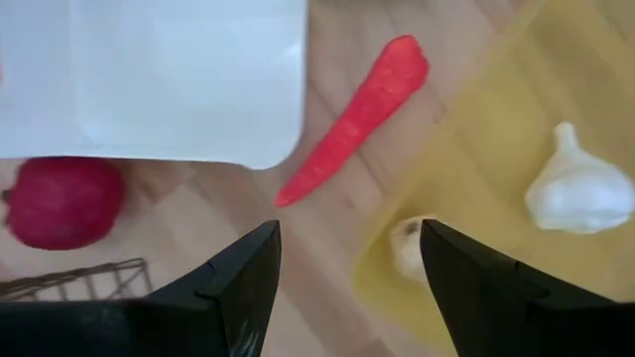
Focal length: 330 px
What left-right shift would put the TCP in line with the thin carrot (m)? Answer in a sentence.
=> The lateral offset of the thin carrot from the gripper fingertips is 0.013 m to the right.
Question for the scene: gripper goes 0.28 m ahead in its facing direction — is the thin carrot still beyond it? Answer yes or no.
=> no
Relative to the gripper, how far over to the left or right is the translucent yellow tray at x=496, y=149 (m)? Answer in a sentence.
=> Compared with the fingertips, the translucent yellow tray sits off to the side by 0.121 m to the right.
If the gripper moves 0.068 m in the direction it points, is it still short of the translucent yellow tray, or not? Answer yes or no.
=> yes
